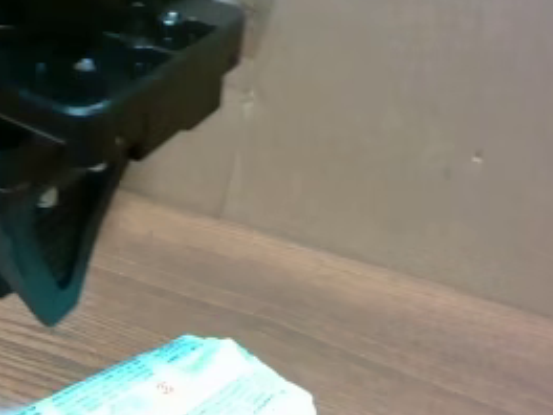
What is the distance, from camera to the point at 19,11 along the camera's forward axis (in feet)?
0.427

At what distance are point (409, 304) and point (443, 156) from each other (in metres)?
0.125

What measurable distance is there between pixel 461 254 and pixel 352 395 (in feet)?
0.726

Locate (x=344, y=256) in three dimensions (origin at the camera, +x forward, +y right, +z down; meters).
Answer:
(0.644, 0.057, 0.045)

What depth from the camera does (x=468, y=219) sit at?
0.616 metres

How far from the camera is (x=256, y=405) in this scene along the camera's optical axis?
23.5 centimetres

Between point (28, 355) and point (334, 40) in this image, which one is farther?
point (334, 40)

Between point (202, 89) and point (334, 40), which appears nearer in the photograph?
point (202, 89)

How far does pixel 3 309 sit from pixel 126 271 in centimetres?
11.2

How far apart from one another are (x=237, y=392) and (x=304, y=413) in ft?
0.077

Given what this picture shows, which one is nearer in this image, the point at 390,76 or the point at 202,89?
the point at 202,89

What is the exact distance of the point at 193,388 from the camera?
23.4 centimetres

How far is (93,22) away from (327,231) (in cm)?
51.2

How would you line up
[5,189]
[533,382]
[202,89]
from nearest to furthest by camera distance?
[5,189], [202,89], [533,382]

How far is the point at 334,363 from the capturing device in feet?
1.558

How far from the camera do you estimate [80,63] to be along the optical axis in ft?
0.437

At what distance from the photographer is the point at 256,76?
61.4 cm

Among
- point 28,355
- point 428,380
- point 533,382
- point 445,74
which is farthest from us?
point 445,74

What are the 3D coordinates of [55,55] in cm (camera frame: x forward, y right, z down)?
(13.5, -4.5, -3.2)

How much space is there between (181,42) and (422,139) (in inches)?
18.45

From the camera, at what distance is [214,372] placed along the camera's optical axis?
24.4 centimetres

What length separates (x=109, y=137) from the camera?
0.407 ft

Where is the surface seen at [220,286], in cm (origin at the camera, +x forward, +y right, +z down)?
(53.6, -4.4, 6.1)
